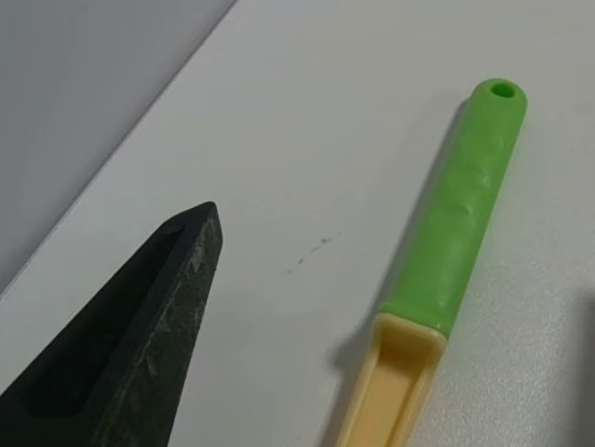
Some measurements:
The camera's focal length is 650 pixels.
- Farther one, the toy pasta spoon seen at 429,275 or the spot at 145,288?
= toy pasta spoon seen at 429,275
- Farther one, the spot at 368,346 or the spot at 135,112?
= spot at 135,112
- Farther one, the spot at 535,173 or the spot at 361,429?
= spot at 535,173
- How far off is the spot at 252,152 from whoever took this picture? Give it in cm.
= 15.8
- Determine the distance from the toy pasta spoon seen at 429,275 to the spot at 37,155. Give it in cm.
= 9.0
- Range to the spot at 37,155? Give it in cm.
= 15.2
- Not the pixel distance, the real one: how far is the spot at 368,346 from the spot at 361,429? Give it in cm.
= 1.6
